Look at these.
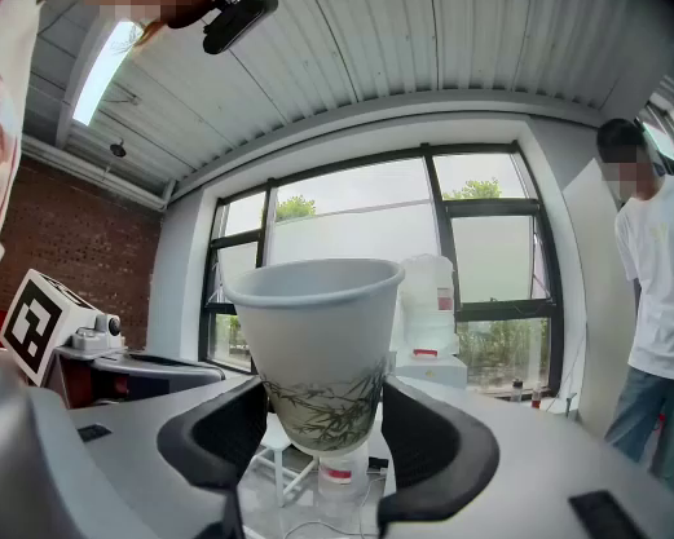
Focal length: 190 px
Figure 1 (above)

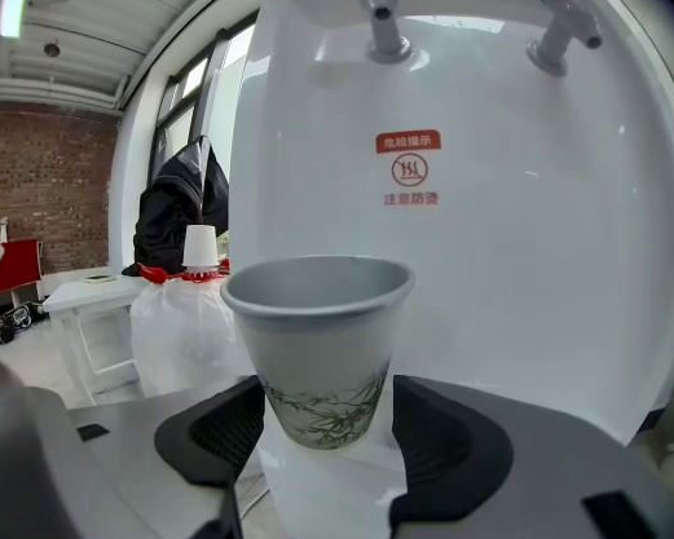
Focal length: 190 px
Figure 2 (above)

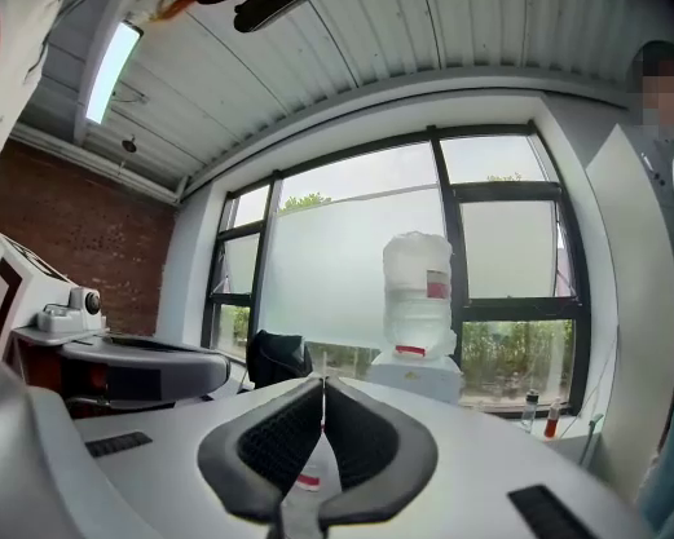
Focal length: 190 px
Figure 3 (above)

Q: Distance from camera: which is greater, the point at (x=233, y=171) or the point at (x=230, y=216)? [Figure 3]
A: point at (x=230, y=216)
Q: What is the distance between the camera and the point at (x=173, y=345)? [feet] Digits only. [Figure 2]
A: 0.8
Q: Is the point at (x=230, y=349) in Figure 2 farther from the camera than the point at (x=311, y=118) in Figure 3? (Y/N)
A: N
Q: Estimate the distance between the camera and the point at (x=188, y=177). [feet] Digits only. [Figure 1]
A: 7.3
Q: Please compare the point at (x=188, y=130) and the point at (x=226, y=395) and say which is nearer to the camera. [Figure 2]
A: point at (x=226, y=395)
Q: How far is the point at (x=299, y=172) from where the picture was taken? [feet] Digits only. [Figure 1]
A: 6.7
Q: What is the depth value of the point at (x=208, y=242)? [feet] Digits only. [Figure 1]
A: 7.2
